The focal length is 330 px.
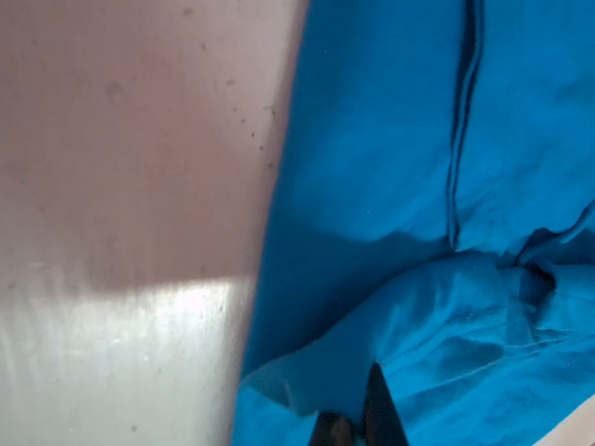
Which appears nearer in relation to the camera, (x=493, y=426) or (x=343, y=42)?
(x=343, y=42)

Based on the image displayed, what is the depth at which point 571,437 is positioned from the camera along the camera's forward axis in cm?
38.6

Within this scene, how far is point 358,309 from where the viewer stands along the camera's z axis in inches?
4.25

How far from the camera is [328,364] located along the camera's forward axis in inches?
3.60

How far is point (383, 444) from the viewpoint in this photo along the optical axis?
6.5 cm

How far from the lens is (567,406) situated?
0.190 meters

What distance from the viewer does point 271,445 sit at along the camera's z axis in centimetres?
13.0

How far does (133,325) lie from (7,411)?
0.107ft

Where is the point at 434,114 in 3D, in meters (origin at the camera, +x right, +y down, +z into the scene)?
(0.040, -0.029, 0.087)

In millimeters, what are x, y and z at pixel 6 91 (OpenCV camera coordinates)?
(-53, -23, 69)

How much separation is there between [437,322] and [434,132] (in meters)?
0.066

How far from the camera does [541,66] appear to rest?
0.088 meters

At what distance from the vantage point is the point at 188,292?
102 millimetres

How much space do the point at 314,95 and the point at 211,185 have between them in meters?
0.034

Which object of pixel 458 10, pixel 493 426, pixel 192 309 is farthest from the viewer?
pixel 493 426

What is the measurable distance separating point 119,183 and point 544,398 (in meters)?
0.244

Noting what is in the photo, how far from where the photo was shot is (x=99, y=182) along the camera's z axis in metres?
0.081

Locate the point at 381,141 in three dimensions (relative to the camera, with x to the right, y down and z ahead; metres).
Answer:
(0.024, -0.021, 0.087)

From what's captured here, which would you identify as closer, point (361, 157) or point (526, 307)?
point (361, 157)

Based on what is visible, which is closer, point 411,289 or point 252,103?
point 252,103

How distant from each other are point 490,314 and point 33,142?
15.2cm

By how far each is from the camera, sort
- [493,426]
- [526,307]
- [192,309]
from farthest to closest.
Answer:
1. [493,426]
2. [526,307]
3. [192,309]

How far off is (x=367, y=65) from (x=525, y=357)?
0.171 metres
